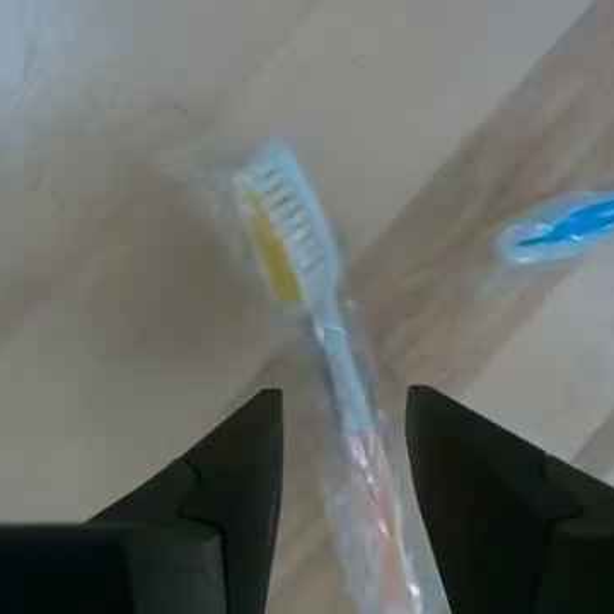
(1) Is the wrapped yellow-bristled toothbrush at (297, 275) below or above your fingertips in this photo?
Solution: above
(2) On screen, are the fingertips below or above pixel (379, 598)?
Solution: above
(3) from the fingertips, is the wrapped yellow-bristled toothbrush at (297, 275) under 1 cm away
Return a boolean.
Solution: false
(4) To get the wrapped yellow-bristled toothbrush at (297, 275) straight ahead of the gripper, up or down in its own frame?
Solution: up
